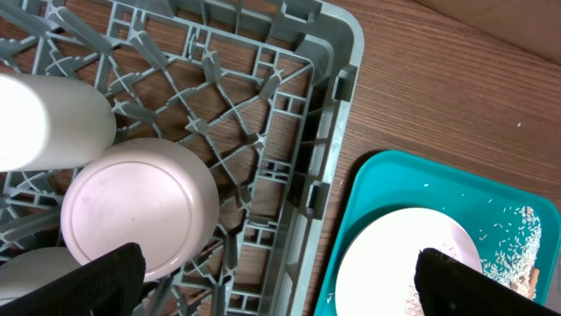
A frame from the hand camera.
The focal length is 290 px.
[INFO] end effector lateral offset to the white cup @ (57, 117): 13.7 centimetres left
[INFO] the white cup @ (57, 117) depth value: 17.4 centimetres
